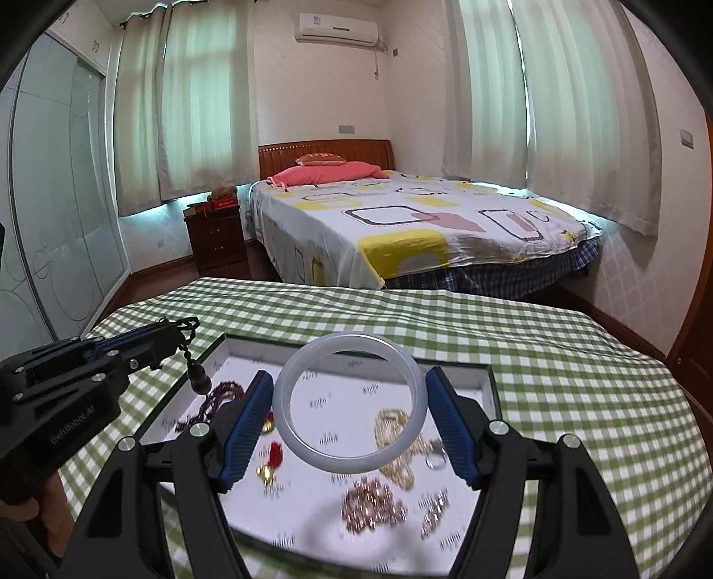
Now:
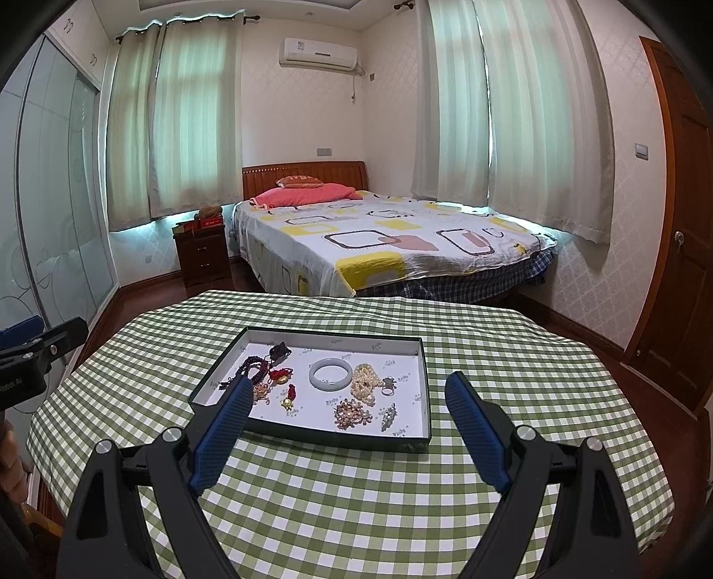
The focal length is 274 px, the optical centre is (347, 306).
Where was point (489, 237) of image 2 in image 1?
[535, 220]
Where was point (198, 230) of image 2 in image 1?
[210, 212]
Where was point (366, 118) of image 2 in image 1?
[391, 95]
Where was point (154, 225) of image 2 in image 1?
[165, 208]
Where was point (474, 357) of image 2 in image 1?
[555, 389]
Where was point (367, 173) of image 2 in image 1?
[393, 151]
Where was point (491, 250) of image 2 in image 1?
[540, 236]
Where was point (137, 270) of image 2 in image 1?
[149, 255]
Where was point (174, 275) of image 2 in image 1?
[188, 259]
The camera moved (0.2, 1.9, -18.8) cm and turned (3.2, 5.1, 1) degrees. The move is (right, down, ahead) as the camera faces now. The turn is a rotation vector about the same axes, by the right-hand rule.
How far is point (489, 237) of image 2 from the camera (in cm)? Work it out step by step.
Same point in image 1: (535, 220)
Lens distortion: too large to triangulate
Estimated depth ~ 117.9 cm
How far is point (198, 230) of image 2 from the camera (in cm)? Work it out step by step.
Same point in image 1: (210, 212)
Lens distortion: too large to triangulate
Estimated depth ~ 196.1 cm
